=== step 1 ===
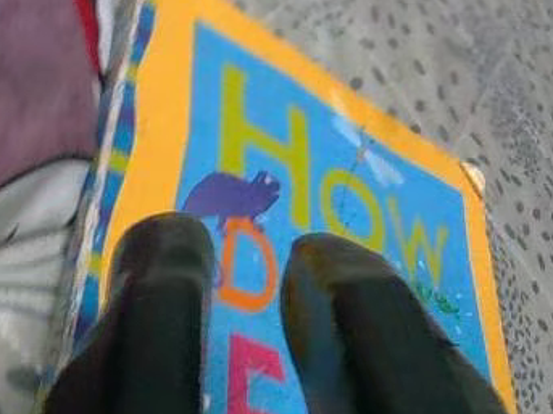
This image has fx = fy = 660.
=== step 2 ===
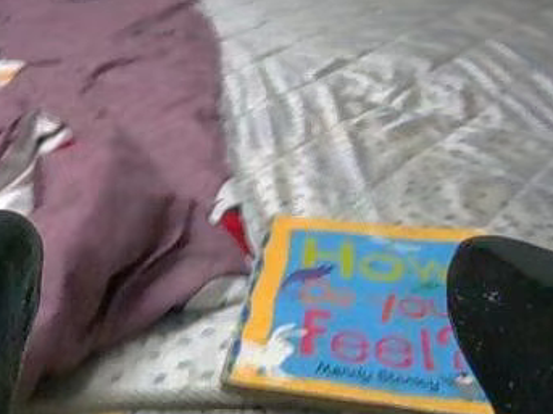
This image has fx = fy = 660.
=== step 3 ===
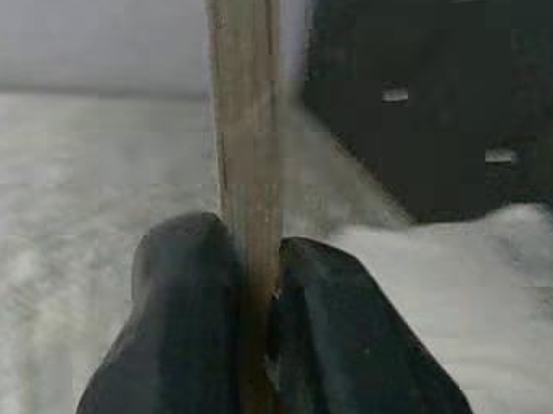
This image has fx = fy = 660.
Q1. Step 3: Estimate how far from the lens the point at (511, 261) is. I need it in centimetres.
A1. 63.9 cm

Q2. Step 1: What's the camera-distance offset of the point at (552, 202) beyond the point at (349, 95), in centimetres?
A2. 9.5 cm

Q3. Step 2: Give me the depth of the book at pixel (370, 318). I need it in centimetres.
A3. 42.2 cm

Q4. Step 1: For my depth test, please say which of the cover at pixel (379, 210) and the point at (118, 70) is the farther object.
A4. The cover at pixel (379, 210)

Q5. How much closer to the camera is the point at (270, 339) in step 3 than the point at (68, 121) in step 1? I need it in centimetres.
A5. 2.9 cm

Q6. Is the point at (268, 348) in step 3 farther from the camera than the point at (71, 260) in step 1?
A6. No

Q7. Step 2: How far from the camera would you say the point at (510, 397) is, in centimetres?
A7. 8.9 cm

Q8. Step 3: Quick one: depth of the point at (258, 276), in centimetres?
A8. 9.5 cm

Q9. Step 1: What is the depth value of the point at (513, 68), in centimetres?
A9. 35.2 cm

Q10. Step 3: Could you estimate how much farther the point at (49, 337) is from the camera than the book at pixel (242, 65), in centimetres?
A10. 58.5 cm

